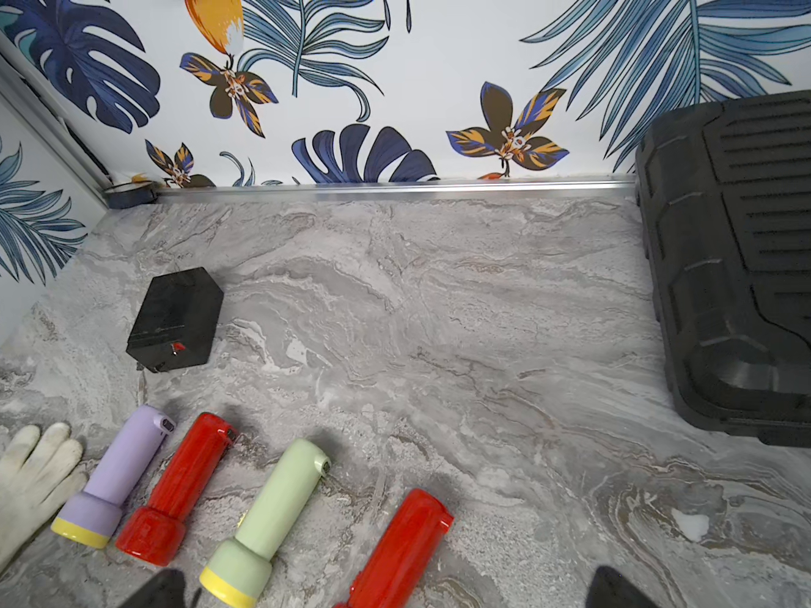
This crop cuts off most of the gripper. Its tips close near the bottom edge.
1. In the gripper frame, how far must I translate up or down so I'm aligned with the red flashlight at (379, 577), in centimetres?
The gripper's vertical error to the red flashlight at (379, 577), expressed in its own frame, is 15.8 cm down.
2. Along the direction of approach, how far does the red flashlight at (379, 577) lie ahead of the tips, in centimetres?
Measured along the approach axis, the fingertips are short of the red flashlight at (379, 577) by 12.4 cm.
